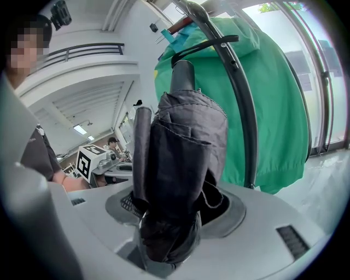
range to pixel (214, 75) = 187 mm
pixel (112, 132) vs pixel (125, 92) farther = pixel (112, 132)
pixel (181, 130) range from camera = 67 mm
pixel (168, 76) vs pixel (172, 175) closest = pixel (172, 175)
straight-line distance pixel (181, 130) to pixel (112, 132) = 5260 mm
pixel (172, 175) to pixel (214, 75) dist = 267 mm
